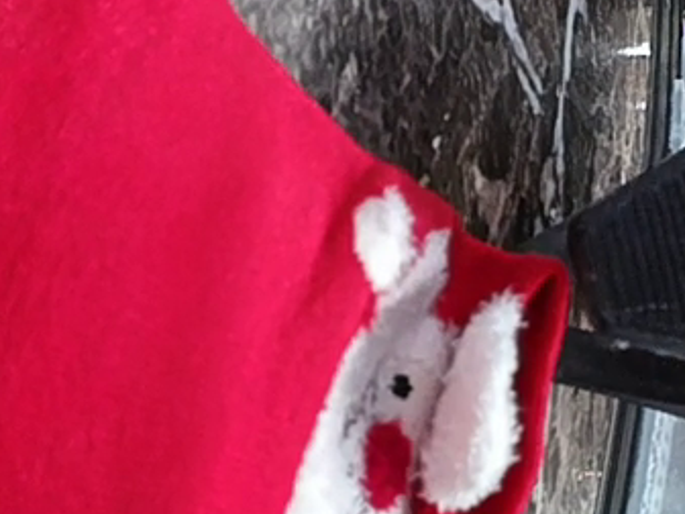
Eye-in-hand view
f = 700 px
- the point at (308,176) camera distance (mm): 77
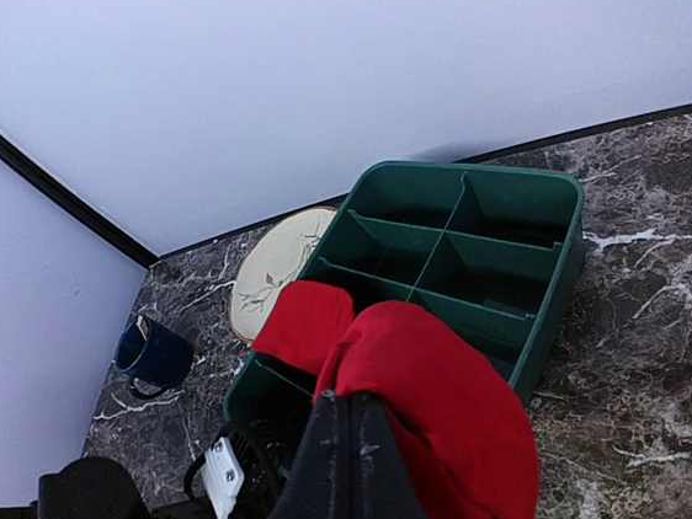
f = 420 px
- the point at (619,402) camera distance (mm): 260
